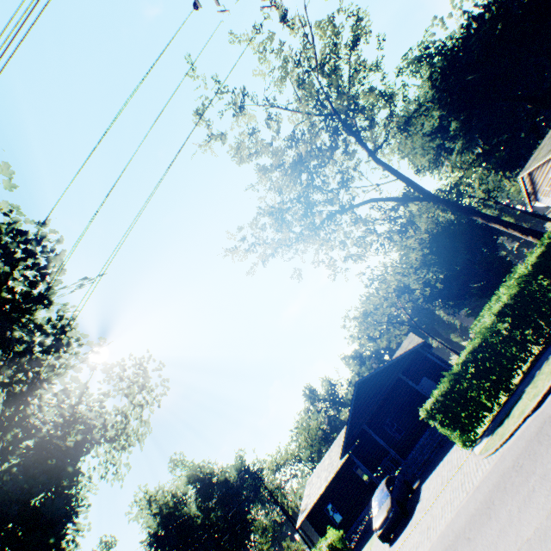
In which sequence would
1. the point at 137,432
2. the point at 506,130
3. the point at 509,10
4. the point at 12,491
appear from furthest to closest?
the point at 506,130 > the point at 509,10 > the point at 137,432 > the point at 12,491

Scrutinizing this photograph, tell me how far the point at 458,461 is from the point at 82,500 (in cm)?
1918

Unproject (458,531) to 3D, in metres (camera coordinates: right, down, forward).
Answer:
(5.23, 7.32, 7.88)

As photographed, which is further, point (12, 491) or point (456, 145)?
point (456, 145)

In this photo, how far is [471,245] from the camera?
4962cm

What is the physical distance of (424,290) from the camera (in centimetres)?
5422

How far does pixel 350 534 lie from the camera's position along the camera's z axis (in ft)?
81.7

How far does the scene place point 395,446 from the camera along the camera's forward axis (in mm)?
24625

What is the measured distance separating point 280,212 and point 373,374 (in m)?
14.9

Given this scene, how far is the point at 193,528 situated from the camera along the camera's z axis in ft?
193

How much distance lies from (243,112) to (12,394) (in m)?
16.5

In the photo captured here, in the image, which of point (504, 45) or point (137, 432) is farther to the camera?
point (504, 45)

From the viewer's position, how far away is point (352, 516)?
82.3 ft

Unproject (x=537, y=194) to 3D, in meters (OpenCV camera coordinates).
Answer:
(28.86, -8.96, 30.33)

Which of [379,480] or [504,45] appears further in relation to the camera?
[504,45]

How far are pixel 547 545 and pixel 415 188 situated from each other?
17.7m

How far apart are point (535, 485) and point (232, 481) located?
8610 centimetres

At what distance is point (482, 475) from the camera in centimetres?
891

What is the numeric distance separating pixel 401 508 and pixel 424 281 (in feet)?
155

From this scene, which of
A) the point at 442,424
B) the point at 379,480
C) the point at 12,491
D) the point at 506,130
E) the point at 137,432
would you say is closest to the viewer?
the point at 12,491

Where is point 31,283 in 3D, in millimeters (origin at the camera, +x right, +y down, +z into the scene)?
(-7863, 263, 8875)

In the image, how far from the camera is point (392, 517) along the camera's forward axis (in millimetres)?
14125

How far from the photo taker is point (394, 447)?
24.7 m
